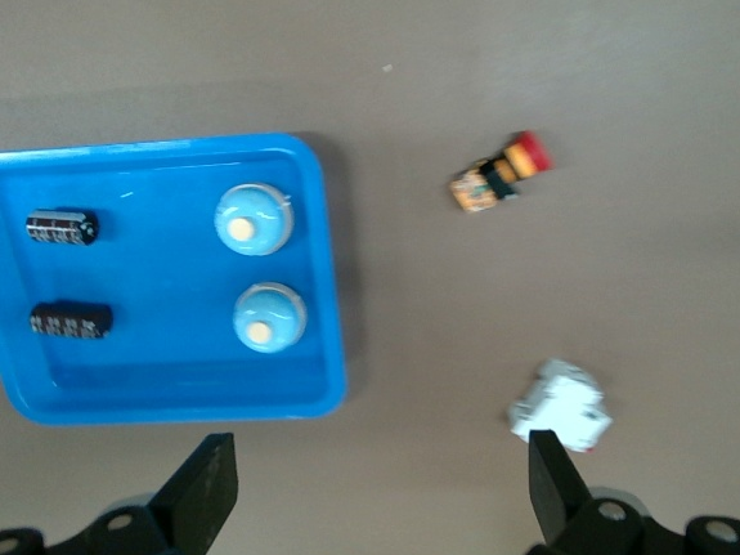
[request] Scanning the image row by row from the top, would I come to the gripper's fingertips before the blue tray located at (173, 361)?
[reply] no
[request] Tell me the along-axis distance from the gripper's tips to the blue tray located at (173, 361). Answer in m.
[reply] 0.326 metres
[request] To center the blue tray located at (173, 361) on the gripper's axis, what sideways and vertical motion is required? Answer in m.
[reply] 0.228 metres to the left and 0.080 metres down
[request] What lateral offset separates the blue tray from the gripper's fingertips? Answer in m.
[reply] 0.228 metres to the left
